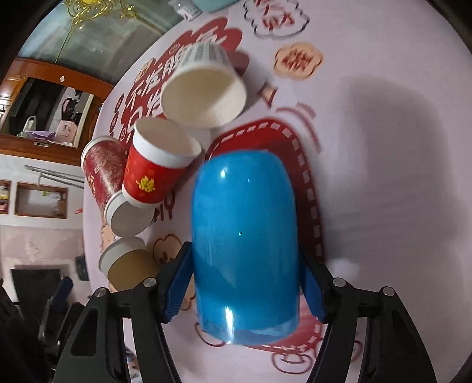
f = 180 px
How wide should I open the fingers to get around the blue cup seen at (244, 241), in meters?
roughly 0.059 meters
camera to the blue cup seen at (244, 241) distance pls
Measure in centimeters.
8.4 centimeters.
